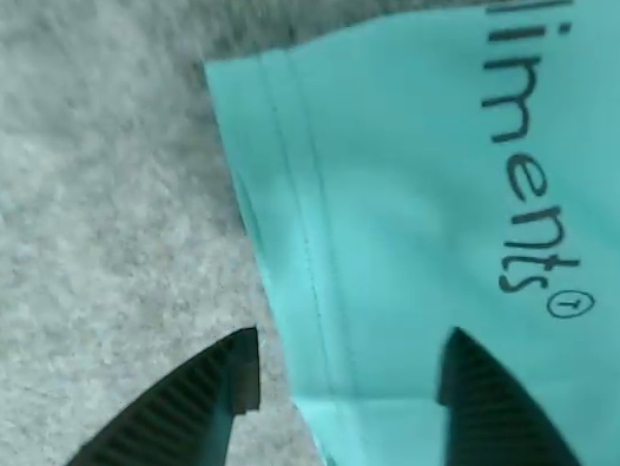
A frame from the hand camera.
which nearer the surface at <225, 214> vs the surface at <61, 47>: the surface at <61, 47>
distance the surface at <233, 105> to the hem at <289, 205>: 2.7 cm
distance from camera to the hem at <289, 205>: 13.1 cm
